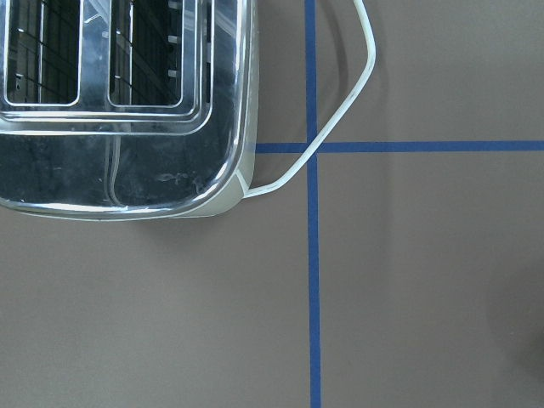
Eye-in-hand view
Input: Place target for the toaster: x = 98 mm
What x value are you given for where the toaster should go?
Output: 98 mm
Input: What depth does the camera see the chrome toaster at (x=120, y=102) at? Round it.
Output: Roughly 8 inches.
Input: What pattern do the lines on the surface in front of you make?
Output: A cross
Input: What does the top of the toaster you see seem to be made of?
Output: It seems to be made of shiny, polished metal.
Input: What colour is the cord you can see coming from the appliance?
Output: White
